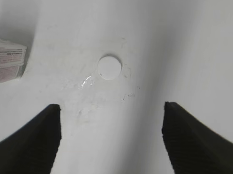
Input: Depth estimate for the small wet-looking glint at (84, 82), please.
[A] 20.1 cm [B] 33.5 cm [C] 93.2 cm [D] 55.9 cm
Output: [B]
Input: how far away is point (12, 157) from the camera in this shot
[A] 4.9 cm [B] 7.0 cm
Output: [B]
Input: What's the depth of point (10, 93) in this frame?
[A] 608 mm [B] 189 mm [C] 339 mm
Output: [C]
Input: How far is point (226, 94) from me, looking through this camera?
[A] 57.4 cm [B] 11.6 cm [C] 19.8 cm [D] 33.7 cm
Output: [D]
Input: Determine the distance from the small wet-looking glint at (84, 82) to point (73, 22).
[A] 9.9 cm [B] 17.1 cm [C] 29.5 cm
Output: [A]
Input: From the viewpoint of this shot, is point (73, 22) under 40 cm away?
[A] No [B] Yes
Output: [B]
